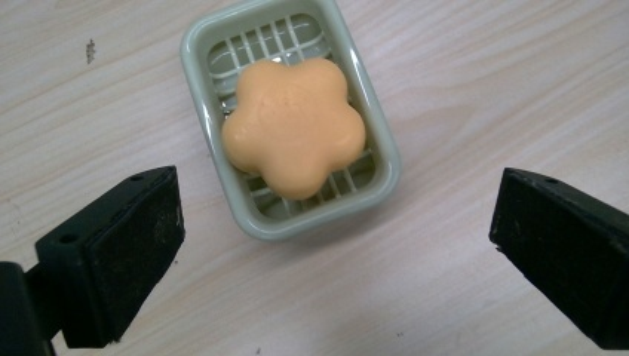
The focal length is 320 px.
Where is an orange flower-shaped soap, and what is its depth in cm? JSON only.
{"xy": [294, 129], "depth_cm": 14.3}
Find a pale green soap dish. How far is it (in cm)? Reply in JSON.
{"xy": [381, 149], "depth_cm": 15.5}
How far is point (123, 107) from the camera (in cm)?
19.5
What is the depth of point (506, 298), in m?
0.174
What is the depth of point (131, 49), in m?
0.199
